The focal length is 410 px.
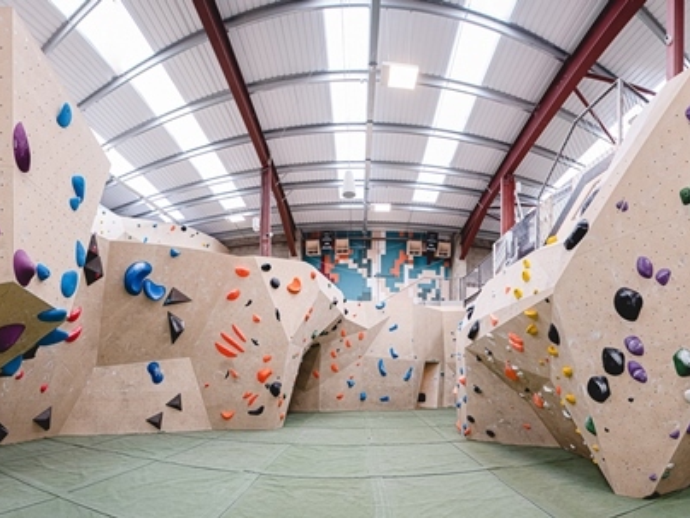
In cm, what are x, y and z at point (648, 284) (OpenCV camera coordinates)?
(218, 18, 306)

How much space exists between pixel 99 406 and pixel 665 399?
19.4ft

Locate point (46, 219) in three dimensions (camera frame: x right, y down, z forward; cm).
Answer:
(-188, -25, 253)

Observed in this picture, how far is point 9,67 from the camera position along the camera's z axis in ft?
7.34

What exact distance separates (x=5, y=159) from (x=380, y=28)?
577cm

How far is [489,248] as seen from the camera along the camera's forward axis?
16.8m

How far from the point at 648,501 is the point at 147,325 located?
17.8ft

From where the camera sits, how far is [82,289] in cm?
471

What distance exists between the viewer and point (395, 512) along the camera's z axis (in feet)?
9.84

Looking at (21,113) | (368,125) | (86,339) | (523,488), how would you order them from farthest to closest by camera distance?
(368,125)
(86,339)
(523,488)
(21,113)

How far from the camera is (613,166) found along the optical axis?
3.22 metres

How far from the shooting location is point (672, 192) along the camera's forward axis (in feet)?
9.76

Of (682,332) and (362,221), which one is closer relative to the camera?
(682,332)

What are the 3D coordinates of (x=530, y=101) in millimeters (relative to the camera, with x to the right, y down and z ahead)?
(3586, -3067, 8149)

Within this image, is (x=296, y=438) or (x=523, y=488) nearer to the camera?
(x=523, y=488)

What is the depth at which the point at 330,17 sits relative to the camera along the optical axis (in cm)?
628

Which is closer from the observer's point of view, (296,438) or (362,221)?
(296,438)

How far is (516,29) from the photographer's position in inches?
254

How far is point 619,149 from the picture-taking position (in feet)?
11.1

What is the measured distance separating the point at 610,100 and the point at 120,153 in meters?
10.2

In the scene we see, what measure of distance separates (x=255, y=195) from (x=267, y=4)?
7.13 meters

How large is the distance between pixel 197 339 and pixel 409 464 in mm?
3264

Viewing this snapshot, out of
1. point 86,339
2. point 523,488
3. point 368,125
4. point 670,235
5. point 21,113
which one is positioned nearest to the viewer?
point 21,113
